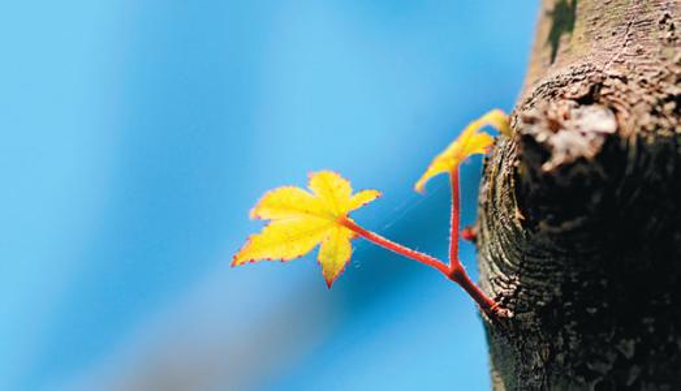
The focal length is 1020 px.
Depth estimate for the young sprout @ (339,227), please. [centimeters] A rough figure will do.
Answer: 21 centimeters
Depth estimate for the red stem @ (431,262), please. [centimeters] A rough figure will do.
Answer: 20 centimeters
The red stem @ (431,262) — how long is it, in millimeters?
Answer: 37 millimeters
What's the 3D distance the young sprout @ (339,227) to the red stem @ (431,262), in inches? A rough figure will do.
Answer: 1 inch
